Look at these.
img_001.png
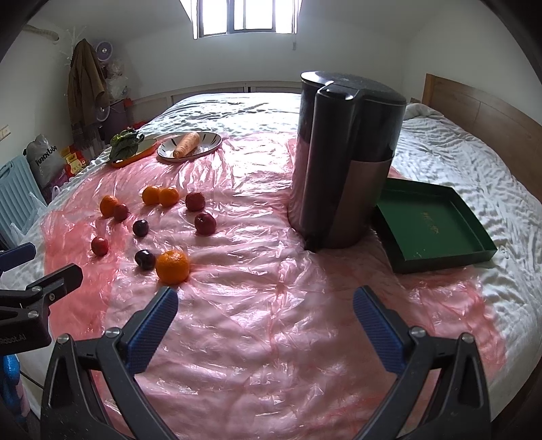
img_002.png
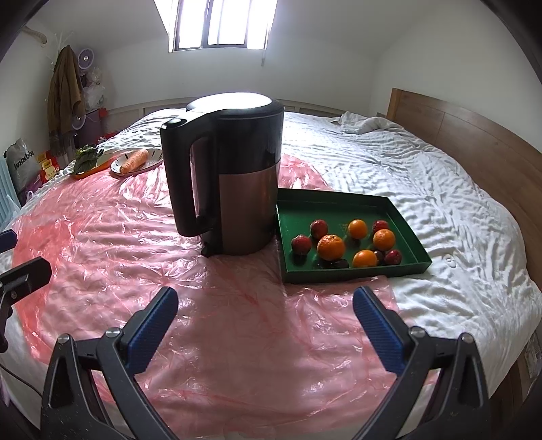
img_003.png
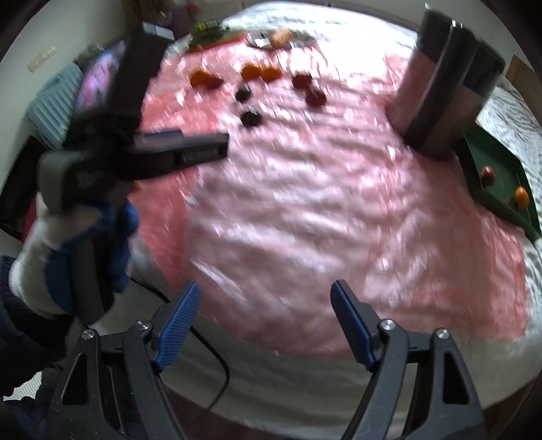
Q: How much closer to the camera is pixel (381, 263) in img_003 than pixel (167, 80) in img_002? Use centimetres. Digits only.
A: 137.6
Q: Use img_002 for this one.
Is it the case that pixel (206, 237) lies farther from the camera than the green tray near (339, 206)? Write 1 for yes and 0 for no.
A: 0
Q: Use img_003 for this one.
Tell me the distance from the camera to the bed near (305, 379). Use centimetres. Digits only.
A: 15.2
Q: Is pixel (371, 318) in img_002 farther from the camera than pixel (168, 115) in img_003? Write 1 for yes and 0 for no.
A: 0
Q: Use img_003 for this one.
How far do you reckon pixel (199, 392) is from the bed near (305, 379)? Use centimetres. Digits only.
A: 12.2
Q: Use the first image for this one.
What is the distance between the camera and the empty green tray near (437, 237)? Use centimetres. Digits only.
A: 29.8
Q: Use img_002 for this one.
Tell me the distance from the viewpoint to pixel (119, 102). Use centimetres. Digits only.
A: 155.8
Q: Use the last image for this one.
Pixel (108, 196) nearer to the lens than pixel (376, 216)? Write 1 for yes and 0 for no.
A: 1
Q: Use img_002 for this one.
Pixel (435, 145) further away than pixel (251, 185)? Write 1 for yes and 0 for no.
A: 1
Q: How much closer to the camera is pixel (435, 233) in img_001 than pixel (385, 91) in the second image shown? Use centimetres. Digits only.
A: 113.9
